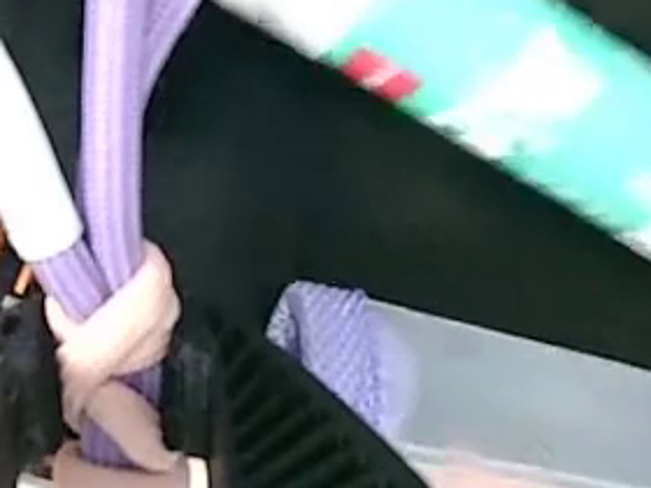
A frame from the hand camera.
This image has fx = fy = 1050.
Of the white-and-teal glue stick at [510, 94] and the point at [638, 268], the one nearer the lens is the white-and-teal glue stick at [510, 94].
